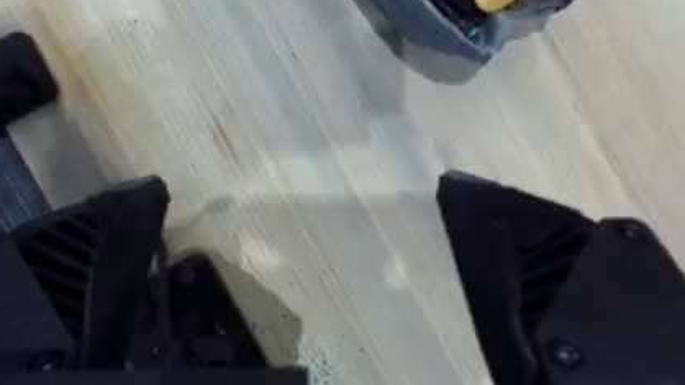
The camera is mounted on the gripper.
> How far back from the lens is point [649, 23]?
374 mm
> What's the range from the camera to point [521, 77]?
372 mm
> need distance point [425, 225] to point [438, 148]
48 mm
